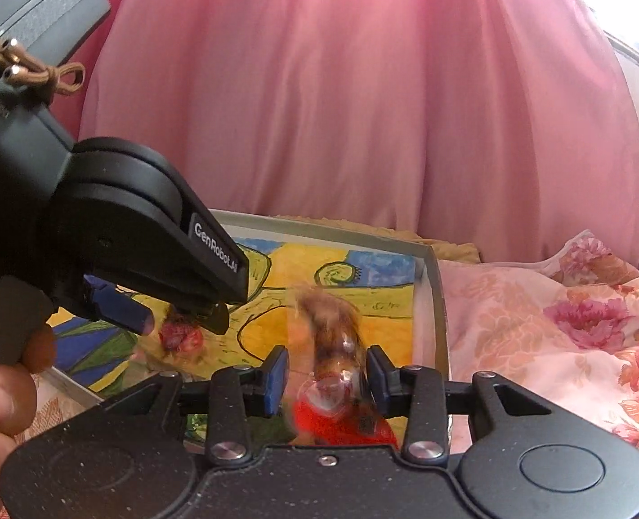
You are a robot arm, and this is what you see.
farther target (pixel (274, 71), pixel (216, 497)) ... pixel (274, 71)
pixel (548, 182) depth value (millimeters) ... 297
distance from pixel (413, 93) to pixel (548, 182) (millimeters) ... 211
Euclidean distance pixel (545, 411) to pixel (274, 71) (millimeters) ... 511
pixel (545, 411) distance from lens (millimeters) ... 63
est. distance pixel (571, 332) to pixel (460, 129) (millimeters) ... 321
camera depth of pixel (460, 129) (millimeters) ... 430
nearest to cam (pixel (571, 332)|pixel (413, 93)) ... pixel (571, 332)
